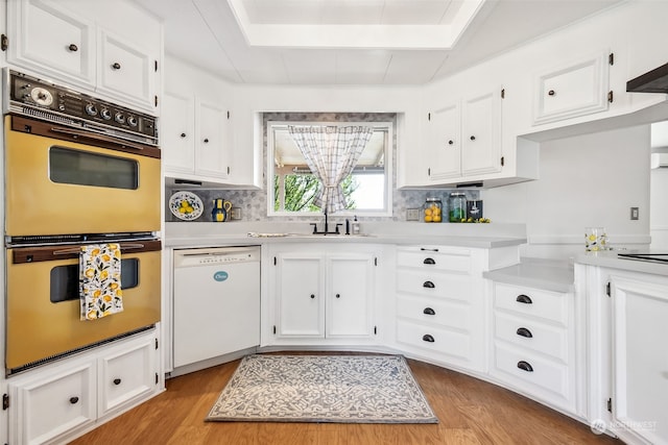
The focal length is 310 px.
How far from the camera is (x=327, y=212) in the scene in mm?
2893

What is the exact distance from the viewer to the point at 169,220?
109 inches

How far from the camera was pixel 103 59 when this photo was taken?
157 cm

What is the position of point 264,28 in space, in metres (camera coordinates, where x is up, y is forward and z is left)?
(1.37, 2.15, 0.49)

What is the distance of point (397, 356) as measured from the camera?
237cm

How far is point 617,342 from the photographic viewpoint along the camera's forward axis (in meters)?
1.42

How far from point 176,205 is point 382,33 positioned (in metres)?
2.19

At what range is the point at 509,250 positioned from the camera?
2232 mm

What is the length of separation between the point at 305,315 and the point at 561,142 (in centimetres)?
256

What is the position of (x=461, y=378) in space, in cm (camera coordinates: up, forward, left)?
(-107, 209, -87)

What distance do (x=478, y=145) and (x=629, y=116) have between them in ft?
2.70

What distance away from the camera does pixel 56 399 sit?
1.41m

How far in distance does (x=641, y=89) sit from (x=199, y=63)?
269cm

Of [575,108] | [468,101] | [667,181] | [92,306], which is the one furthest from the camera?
[667,181]

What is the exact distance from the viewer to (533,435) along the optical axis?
1.54 m

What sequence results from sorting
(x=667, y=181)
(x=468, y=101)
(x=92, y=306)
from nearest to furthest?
1. (x=92, y=306)
2. (x=468, y=101)
3. (x=667, y=181)

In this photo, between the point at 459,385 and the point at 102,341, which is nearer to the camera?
the point at 102,341

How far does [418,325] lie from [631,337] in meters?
1.19

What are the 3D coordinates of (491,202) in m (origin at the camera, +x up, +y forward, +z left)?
(0.18, 2.72, -1.40)

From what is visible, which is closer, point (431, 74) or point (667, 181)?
point (431, 74)

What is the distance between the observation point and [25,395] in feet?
4.28

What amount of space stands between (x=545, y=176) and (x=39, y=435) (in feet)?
11.7

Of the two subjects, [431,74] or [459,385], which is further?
[431,74]
